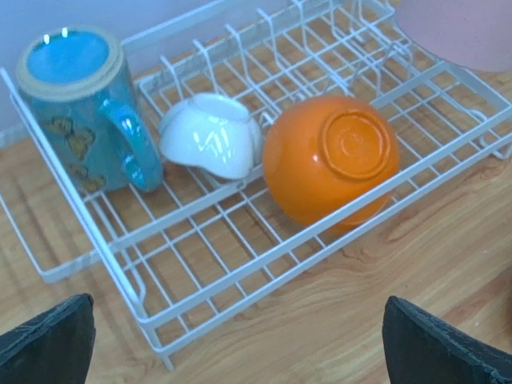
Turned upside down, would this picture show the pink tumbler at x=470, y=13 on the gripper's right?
No.
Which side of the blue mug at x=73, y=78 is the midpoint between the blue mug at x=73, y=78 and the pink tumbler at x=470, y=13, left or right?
Right.
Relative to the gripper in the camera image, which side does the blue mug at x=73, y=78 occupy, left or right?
Left.
